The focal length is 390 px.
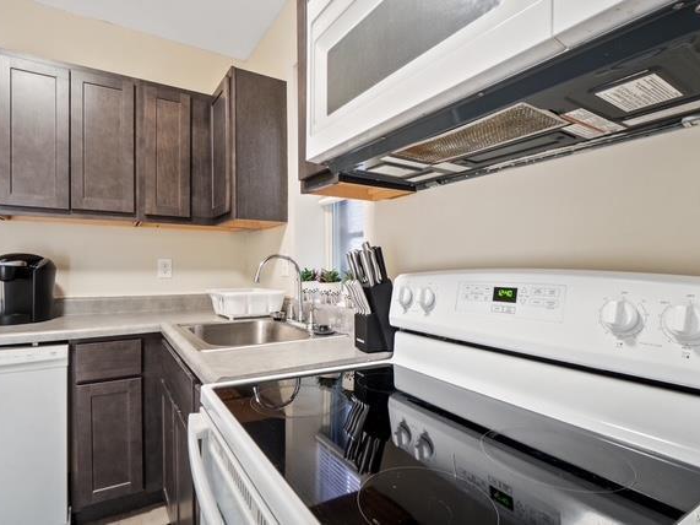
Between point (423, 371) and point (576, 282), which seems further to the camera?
point (423, 371)

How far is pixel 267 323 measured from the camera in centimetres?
191

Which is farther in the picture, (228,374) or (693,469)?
(228,374)

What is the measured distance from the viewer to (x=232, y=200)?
6.60 ft

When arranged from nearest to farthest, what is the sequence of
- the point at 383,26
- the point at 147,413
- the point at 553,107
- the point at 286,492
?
the point at 286,492 < the point at 553,107 < the point at 383,26 < the point at 147,413

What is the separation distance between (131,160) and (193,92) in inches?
21.2

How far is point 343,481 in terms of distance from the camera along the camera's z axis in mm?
538

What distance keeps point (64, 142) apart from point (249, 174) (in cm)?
92

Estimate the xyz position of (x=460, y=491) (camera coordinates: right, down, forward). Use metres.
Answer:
(0.15, 0.31, 0.53)

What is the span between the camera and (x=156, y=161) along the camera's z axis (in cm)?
212

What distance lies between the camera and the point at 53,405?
160 cm

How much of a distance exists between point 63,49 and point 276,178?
4.79 ft

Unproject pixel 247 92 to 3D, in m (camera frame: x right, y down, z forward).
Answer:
(-0.55, -0.90, 2.05)

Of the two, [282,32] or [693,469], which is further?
[282,32]

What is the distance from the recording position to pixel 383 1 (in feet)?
2.55

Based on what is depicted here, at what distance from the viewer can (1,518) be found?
1504mm

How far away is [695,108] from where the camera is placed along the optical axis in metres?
0.66

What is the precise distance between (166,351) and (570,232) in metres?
1.59

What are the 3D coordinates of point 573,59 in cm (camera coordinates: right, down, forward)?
(30, -27, 53)

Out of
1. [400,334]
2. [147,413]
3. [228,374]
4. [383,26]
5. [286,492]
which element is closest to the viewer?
[286,492]

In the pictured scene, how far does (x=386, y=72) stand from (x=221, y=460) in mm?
816

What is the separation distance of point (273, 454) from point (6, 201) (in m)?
1.97

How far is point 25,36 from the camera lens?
6.88ft
